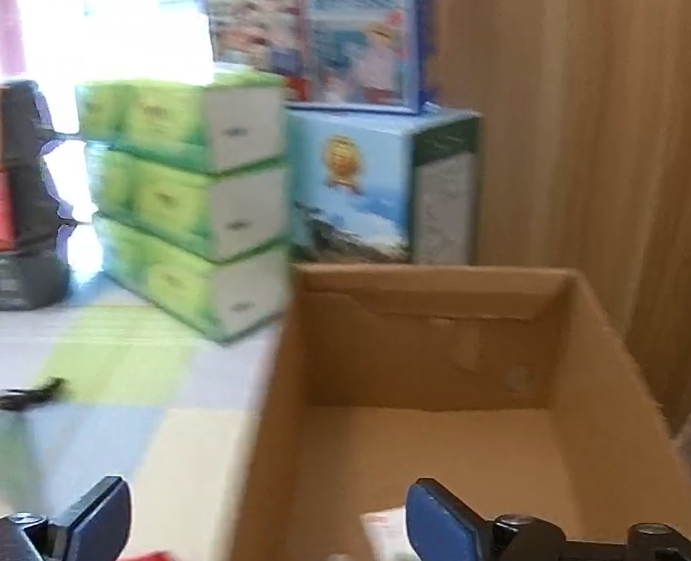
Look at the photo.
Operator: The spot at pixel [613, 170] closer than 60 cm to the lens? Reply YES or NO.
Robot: NO.
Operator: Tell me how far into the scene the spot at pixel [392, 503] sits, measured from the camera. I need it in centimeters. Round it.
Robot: ~42 cm.
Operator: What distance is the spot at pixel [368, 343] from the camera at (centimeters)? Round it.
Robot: ~48 cm.
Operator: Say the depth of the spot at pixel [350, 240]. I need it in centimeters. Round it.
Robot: ~60 cm.
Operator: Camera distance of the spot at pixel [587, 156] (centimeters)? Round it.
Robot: ~72 cm.
